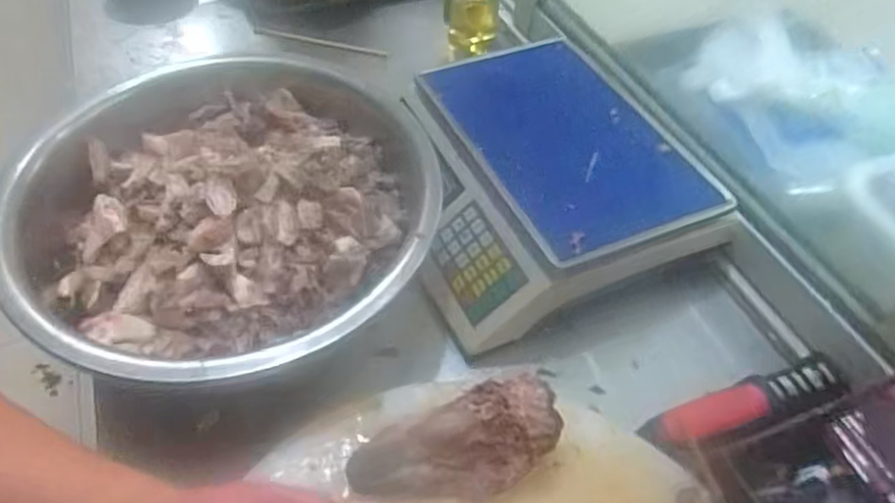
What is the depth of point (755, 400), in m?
0.554
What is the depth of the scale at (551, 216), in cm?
71.1
